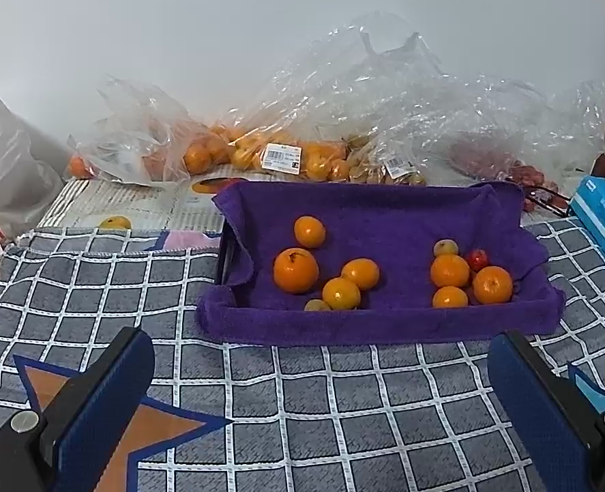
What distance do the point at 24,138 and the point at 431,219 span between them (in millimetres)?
608

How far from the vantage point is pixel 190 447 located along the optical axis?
0.271 m

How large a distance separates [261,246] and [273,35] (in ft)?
1.050

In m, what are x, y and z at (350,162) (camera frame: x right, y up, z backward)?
(0.067, 0.116, -0.571)

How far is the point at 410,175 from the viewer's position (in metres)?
0.554

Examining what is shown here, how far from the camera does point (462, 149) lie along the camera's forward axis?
0.526 meters

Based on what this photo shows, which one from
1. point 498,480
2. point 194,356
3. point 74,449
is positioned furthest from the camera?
point 194,356

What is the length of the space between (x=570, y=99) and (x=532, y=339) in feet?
1.407

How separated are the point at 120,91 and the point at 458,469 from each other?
491mm

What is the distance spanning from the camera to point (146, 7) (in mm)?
514

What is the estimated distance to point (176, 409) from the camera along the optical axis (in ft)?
0.980

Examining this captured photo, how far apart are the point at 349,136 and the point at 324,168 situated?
0.069m

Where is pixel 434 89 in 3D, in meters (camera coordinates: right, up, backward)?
(0.173, 0.205, -0.506)

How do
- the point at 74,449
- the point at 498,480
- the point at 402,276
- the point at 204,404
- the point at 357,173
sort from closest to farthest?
the point at 74,449 → the point at 498,480 → the point at 204,404 → the point at 402,276 → the point at 357,173

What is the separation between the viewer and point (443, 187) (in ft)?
1.667

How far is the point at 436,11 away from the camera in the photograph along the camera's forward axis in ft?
1.755

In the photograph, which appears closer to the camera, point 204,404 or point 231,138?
point 204,404

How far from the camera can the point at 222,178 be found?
1.853 ft

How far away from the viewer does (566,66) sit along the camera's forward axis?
22.84 inches

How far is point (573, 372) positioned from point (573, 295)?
0.104 meters

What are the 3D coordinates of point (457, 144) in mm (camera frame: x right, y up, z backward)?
(206, 134, -521)

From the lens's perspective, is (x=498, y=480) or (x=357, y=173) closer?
(x=498, y=480)

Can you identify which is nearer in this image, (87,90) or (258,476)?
(258,476)
